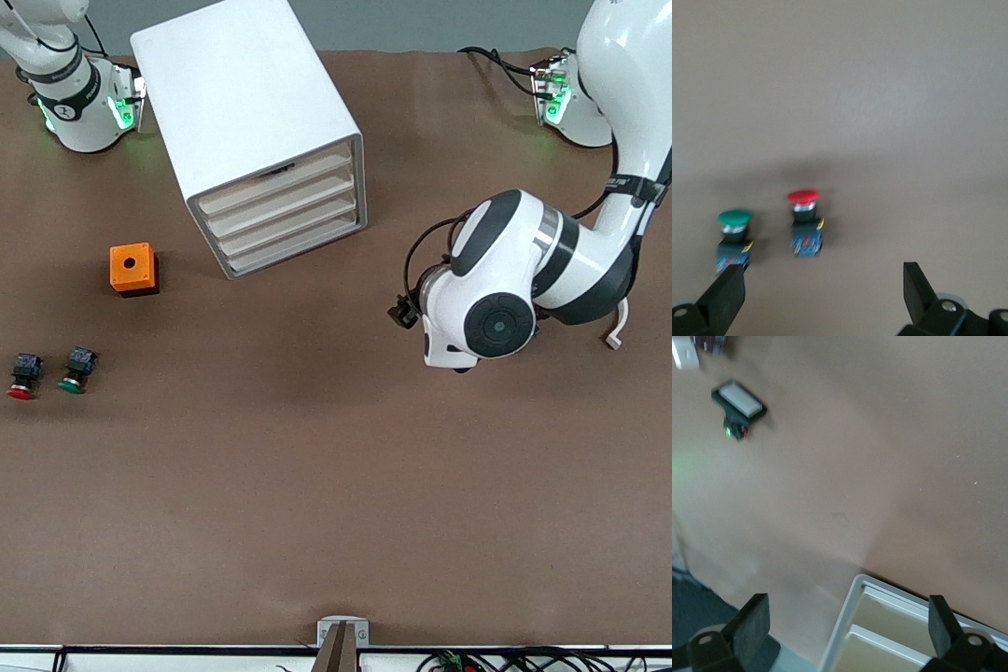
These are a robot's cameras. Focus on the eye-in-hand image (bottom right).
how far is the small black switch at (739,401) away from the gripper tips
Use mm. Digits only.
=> 255
